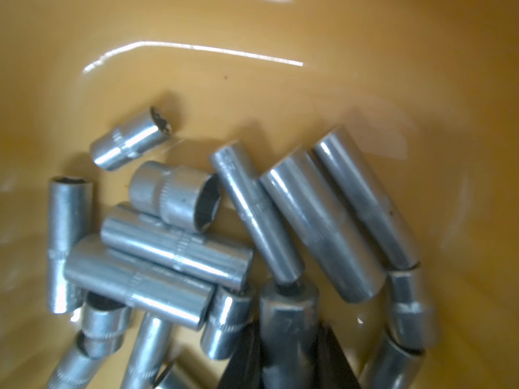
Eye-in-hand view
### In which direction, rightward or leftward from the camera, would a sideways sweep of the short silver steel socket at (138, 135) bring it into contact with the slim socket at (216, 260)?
rightward

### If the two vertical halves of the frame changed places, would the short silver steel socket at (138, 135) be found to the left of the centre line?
no

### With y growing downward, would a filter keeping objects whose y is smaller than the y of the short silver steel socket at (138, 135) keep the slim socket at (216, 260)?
no

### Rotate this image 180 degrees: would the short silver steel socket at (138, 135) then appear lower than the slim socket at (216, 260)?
yes

